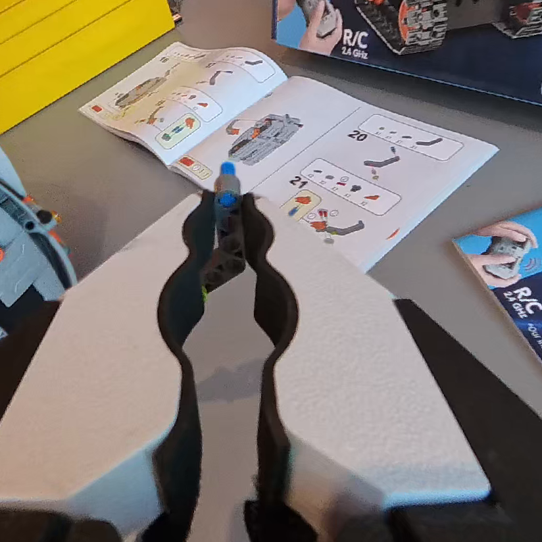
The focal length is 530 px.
How far is the open instruction booklet near [296, 138] from where the picture was taken in centimeters? Leave out the unit. 36.1
How far is the yellow bin near [43, 15] from where the picture was taken in centimeters? Leave out the unit. 47.9
How far is the spot at pixel [478, 108] from where the picture was taken in centimeters? Leave out the unit. 33.5
How far is the spot at pixel [215, 524] from where the picture was taken in centimeters? Leave out the unit. 21.8
How far is the spot at pixel [395, 184] from where the picture was taken in centimeters? Leave out the unit. 31.1
How far is the spot at pixel [91, 397] from where the picture was taken in centimeters? Leave out the unit. 7.6
Depth to the spot at pixel [519, 481], please. In centimeters, please. Leave out the unit. 6.9
